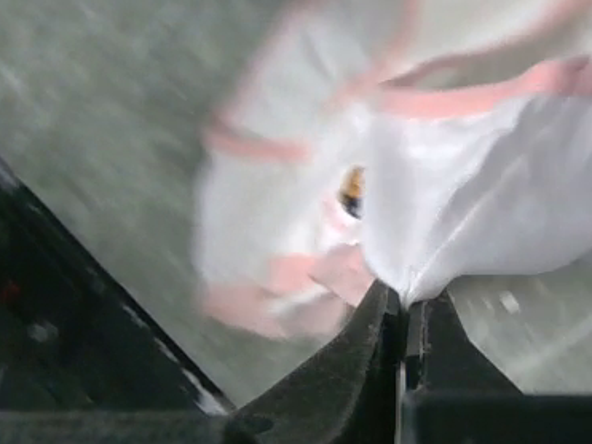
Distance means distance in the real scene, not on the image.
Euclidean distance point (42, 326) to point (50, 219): 69 millimetres
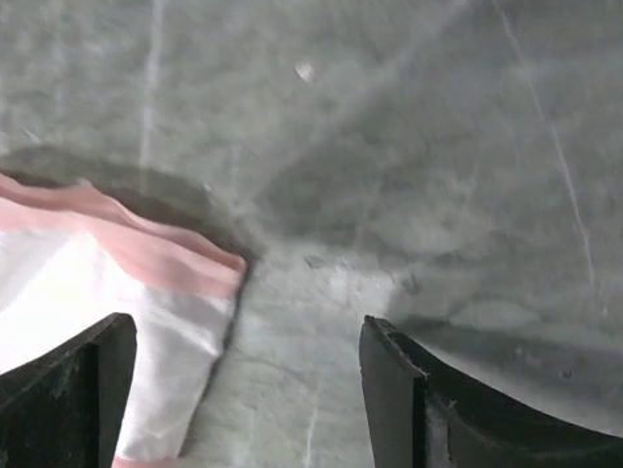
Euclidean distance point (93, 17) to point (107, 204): 59 millimetres
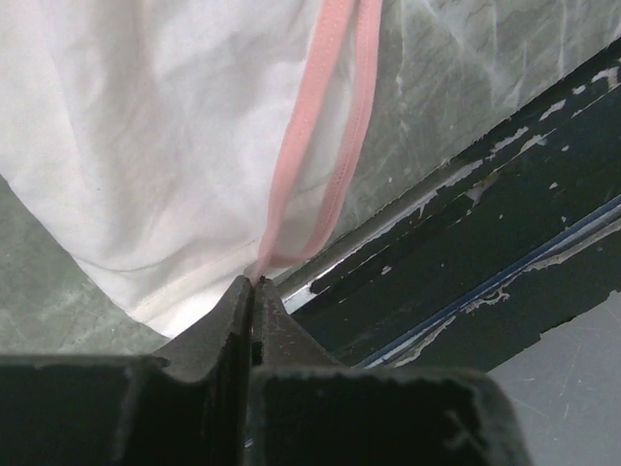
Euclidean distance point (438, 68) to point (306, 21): 51 millimetres
